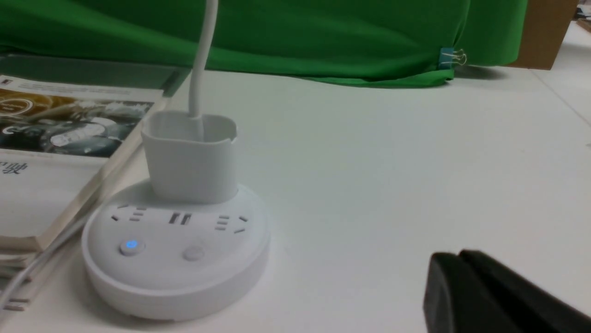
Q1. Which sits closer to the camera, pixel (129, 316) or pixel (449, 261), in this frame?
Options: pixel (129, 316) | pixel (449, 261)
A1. pixel (449, 261)

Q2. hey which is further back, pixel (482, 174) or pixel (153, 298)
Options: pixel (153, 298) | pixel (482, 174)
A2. pixel (482, 174)

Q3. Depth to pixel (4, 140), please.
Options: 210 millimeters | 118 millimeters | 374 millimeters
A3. 374 millimeters

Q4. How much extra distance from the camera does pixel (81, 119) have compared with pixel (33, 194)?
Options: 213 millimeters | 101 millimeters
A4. 101 millimeters

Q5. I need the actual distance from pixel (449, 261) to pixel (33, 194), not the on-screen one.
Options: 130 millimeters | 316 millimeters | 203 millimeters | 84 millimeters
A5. 316 millimeters

